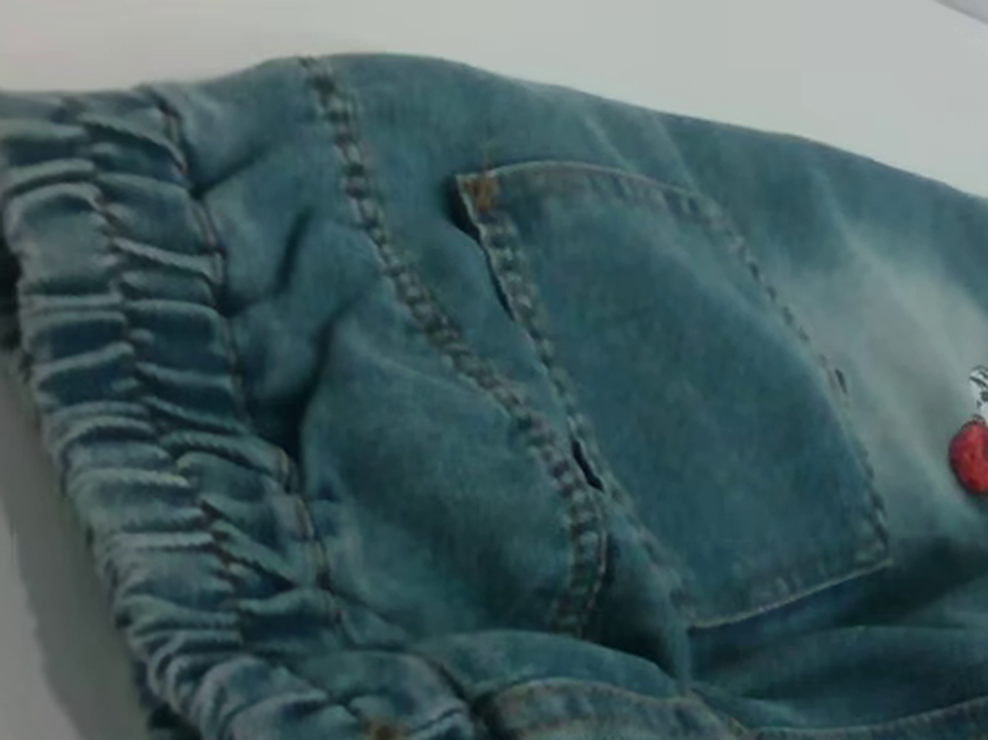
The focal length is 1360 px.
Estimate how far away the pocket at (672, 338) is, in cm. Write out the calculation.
Physical size ≈ 12.3 cm
Edge pixels: (579, 164), (809, 593)
Size in pixels = sqrt((809 - 579)^2 + (593 - 164)^2) = 487 px
Depth = focal length * physical size / size in pixels = 1360 * 12.3 / 487 = 34.3 cm
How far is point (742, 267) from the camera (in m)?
0.387
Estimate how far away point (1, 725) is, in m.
0.218
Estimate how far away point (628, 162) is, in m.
0.369
